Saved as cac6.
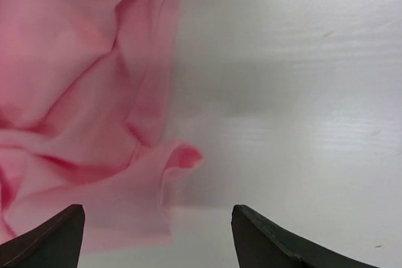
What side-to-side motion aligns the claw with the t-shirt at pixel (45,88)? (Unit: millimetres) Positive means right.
-72
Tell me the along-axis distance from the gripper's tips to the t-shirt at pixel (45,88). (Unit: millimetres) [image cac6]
88
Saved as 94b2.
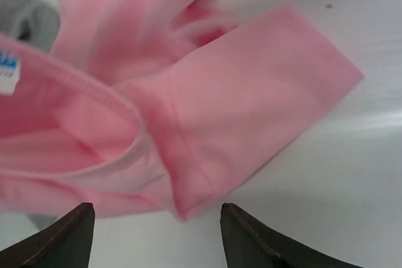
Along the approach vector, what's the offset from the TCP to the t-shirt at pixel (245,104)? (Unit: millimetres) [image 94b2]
101
